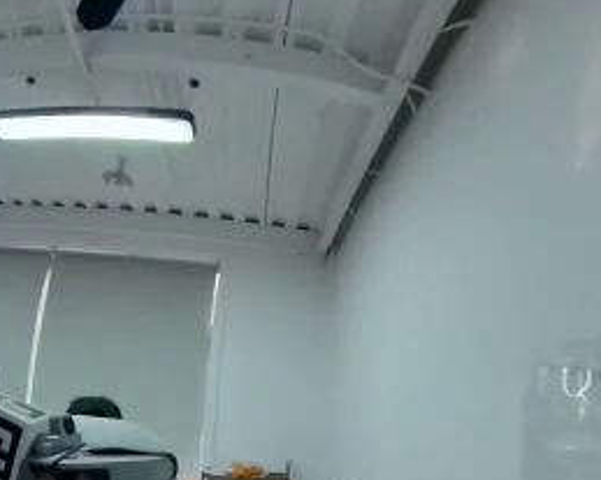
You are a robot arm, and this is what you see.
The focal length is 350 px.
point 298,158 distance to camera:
243 cm
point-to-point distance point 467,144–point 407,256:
56 cm
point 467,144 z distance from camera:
112 cm
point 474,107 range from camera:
112 cm
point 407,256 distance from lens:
149 cm
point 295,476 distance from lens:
230 cm
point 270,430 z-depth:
248 cm
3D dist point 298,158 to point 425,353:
166 cm
